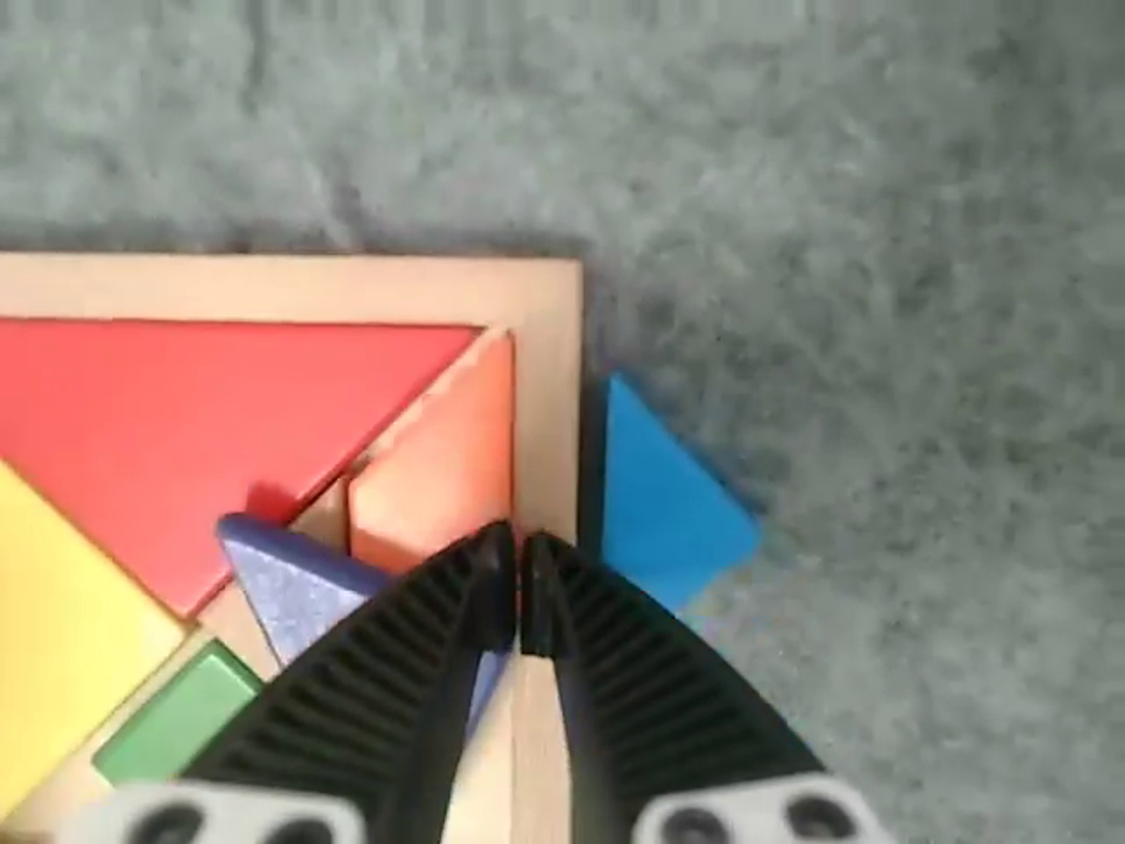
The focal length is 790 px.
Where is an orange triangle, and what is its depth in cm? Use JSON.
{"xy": [449, 465], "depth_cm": 12.0}
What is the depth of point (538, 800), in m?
0.129
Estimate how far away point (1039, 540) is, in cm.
12.4
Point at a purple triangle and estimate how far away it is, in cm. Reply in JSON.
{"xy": [290, 589], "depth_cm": 11.9}
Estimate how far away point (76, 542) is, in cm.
12.7
